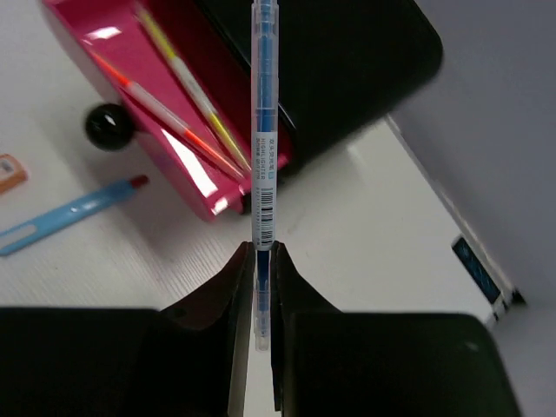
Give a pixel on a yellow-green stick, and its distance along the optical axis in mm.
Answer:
[187, 78], 254 mm

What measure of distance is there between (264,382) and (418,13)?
0.383 metres

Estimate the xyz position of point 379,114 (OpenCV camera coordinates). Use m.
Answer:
(0.081, -0.080, 0.271)

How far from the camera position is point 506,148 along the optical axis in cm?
43.7

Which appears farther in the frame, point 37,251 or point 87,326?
point 37,251

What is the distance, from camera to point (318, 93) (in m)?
0.237

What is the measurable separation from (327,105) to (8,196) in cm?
29.9

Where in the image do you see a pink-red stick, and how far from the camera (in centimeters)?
(165,116), 24.0 centimeters

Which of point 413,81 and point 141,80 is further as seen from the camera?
point 413,81

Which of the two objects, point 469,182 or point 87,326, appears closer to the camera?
point 87,326

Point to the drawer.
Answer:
[187, 158]

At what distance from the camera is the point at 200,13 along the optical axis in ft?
0.734

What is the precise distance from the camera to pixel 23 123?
33.0 centimetres

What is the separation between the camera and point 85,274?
31.7cm

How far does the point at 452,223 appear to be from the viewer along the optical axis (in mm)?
511

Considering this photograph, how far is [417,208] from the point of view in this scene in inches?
19.34

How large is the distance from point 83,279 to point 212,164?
17.9cm

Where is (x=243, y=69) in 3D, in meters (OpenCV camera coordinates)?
(-0.023, -0.095, 0.223)

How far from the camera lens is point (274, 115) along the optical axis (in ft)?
0.429

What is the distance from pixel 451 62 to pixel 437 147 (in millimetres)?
123
